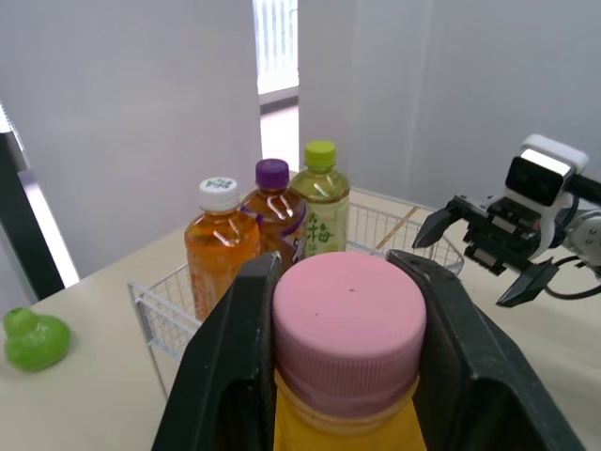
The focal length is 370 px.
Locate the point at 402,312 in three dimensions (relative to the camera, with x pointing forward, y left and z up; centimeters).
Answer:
(7.1, -1.9, -1.7)

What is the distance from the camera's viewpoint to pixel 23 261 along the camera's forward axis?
2.281 ft

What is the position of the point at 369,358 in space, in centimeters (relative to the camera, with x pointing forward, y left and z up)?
(6.3, -1.2, -2.3)

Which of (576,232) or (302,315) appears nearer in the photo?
(302,315)

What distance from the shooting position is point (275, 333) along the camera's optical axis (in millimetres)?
72

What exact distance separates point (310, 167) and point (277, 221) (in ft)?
0.229

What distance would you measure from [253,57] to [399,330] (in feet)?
3.791

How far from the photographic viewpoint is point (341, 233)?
1.229 ft

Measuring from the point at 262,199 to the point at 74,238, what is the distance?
0.641 m

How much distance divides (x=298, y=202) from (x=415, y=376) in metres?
0.269

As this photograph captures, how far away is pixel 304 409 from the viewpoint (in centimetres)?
7.2

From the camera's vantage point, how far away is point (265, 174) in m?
0.311

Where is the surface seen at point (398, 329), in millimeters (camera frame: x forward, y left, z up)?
(68, -18, -19)

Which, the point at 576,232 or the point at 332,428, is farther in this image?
the point at 576,232

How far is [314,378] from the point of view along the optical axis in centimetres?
6.7

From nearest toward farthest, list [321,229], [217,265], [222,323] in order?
[222,323], [217,265], [321,229]

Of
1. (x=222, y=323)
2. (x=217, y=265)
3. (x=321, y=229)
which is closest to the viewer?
(x=222, y=323)

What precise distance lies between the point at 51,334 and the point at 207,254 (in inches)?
13.59

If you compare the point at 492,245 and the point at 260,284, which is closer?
the point at 260,284

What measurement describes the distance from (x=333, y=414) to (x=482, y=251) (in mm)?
298

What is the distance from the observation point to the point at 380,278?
0.262 feet

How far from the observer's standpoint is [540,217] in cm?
29.3

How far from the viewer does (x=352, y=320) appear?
6.9cm
